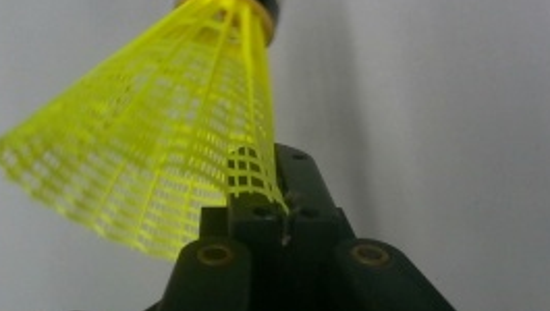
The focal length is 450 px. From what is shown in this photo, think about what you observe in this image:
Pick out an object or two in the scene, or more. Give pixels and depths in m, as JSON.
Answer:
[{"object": "shuttlecock", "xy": [171, 129], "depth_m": 0.084}]

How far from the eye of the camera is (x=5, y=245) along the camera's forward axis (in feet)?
0.645

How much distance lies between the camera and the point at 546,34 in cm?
19.2

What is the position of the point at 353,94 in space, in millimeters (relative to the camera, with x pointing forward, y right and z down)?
(194, 32, -26)

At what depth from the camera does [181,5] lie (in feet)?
0.281

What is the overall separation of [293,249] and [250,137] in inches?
0.89

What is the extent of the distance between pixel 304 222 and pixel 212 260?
0.017 m

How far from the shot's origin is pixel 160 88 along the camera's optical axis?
8.3cm

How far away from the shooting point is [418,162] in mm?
188

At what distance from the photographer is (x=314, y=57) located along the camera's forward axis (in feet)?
0.647

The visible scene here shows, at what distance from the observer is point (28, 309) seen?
0.628 ft

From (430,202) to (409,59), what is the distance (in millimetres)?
59

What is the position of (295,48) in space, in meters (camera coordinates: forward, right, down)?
(0.198, 0.008, -0.046)

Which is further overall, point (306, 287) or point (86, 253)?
point (86, 253)

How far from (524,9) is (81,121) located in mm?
185

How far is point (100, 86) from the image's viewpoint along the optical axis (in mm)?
79

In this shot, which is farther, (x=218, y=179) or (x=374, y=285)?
(x=218, y=179)
